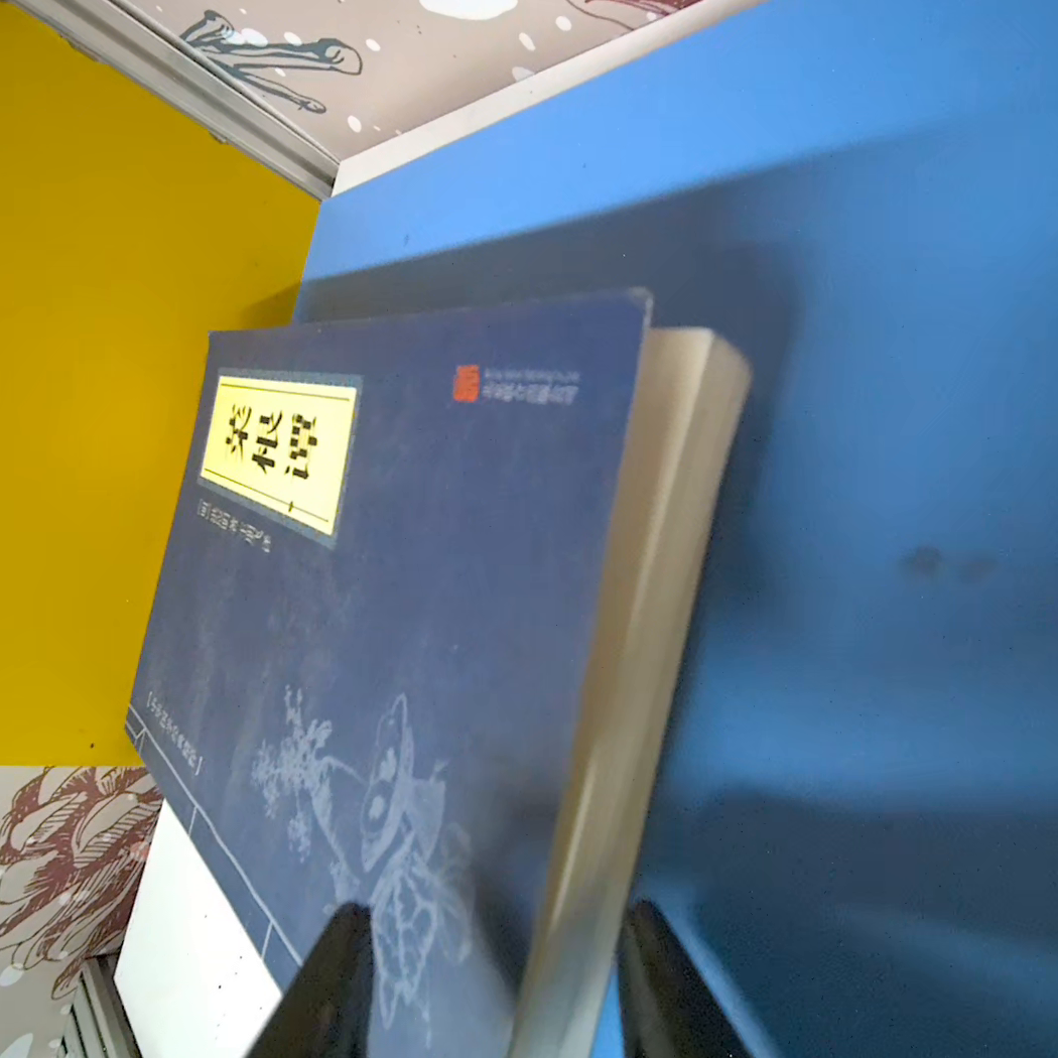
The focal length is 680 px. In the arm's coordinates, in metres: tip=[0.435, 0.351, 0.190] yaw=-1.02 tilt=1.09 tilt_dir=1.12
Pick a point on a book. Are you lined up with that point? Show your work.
Book: pixel (413, 646)
Going straight down, the gripper lands at: (486, 934)
Offset right in the image: about -0.013 m
Offset up in the image: about 0.040 m
Image right, in the arm's axes = (cos(yaw), sin(yaw)) = (cos(-1.02), sin(-1.02)) = (0.523, -0.852)
Image up, in the arm's axes = (-sin(yaw), cos(yaw)) = (0.852, 0.523)
Move = offset right * image right + offset up * image up = -0.013 * (0.523, -0.852) + 0.040 * (0.852, 0.523) = (0.027, 0.032) m
Target = tip + move = (0.435, 0.351) + (0.027, 0.032) = (0.462, 0.383) m
Length of the move = sqrt(0.027^2 + 0.032^2) = 0.042 m
Lined up (within 0.02 m)? 0.042 >= 0.02, so no
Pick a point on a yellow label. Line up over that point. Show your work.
Yellow label: pixel (279, 423)
Going straight down, the gripper lands at: (486, 934)
Offset right in the image: about -0.067 m
Offset up in the image: about 0.102 m
Image right, in the arm's axes = (cos(yaw), sin(yaw)) = (cos(-1.02), sin(-1.02)) = (0.523, -0.852)
Image up, in the arm's axes = (-sin(yaw), cos(yaw)) = (0.852, 0.523)
Move = offset right * image right + offset up * image up = -0.067 * (0.523, -0.852) + 0.102 * (0.852, 0.523) = (0.052, 0.110) m
Target = tip + move = (0.435, 0.351) + (0.052, 0.110) = (0.487, 0.461) m
Length of the move = sqrt(0.052^2 + 0.110^2) = 0.122 m
Already lined up (within 0.02 m)? 0.122 >= 0.02, so no
